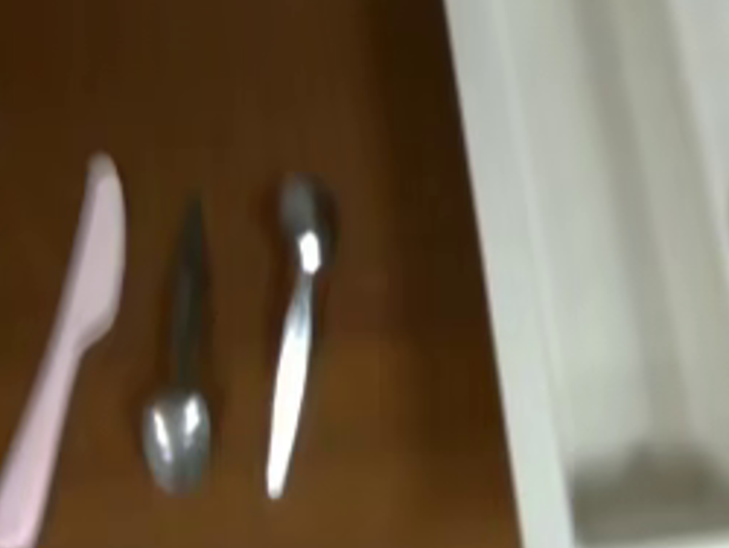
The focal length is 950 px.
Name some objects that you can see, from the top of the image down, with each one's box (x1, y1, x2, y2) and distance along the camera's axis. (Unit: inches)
- metal spoon: [265, 175, 335, 498]; 16.8 in
- metal spoon: [143, 195, 213, 493]; 16.0 in

